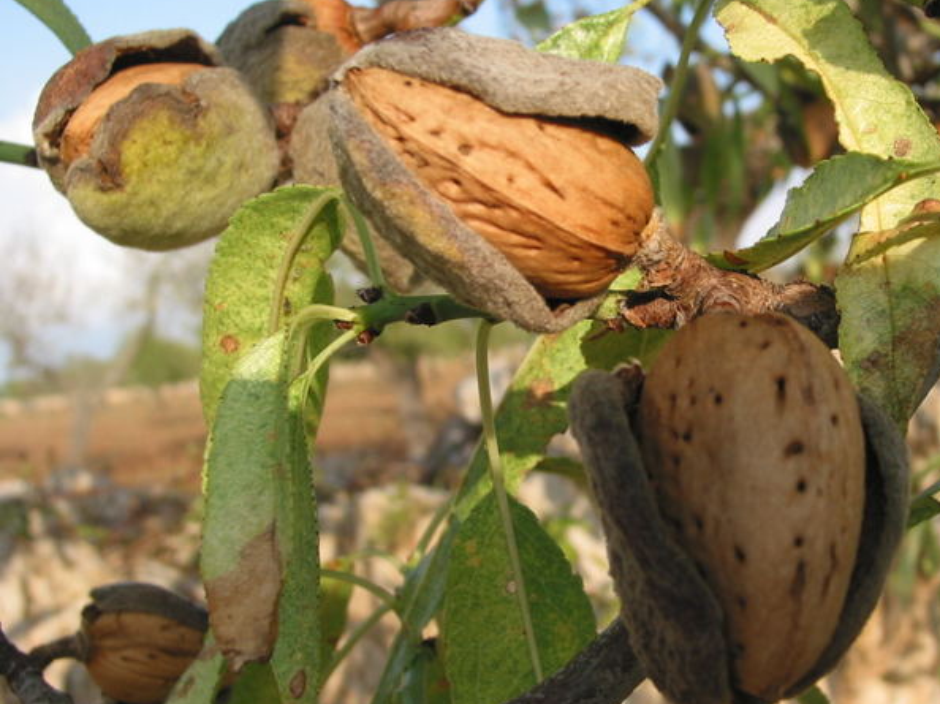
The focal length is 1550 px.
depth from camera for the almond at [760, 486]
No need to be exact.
13 cm

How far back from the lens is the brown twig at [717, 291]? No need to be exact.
16 cm

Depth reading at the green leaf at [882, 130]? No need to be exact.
17 cm

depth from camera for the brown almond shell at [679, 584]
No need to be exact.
13 cm

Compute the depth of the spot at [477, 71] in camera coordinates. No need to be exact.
15 cm

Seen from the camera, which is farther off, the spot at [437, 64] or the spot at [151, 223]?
the spot at [151, 223]

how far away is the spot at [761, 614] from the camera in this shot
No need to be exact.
13 cm

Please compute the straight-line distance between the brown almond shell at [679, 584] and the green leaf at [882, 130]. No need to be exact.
6 cm

